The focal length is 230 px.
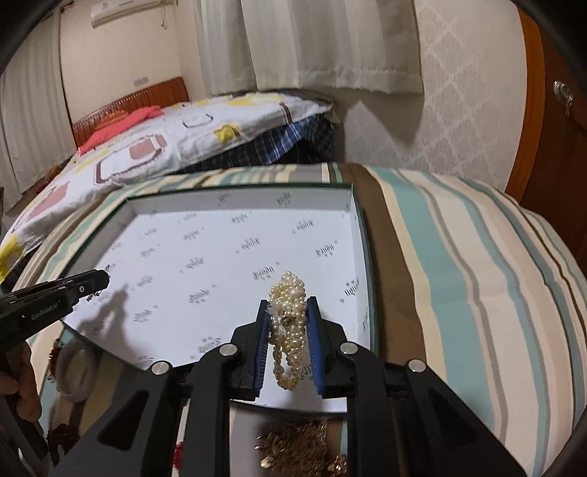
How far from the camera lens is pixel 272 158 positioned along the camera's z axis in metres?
0.752

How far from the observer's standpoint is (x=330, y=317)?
0.158m

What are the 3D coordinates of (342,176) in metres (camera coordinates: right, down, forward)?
(0.079, -0.106, 0.302)

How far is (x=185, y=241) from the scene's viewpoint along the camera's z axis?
0.237m

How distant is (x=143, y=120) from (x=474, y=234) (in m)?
2.303

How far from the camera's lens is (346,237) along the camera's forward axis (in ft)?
0.709

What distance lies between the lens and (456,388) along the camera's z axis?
98 millimetres

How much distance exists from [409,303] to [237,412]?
0.147 metres

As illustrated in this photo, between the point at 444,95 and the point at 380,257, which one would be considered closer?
the point at 380,257

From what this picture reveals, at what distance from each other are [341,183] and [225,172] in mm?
239

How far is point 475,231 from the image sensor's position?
0.667ft

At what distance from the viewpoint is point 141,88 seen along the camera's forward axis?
161.7 centimetres

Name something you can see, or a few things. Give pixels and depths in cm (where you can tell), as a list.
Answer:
- tabletop (458, 257): 18.2 cm
- pale jade bangle (75, 371)
- striped table (458, 275): 16.5 cm
- bunched cream pearl bracelet (288, 312)

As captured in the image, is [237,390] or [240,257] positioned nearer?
[237,390]

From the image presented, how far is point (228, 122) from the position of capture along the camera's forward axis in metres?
0.655

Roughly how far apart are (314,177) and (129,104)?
2.645 metres

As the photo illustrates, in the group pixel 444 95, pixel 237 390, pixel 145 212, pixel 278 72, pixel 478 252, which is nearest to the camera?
pixel 237 390

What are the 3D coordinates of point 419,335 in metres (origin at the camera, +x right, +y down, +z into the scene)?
(0.096, 0.061, 0.134)
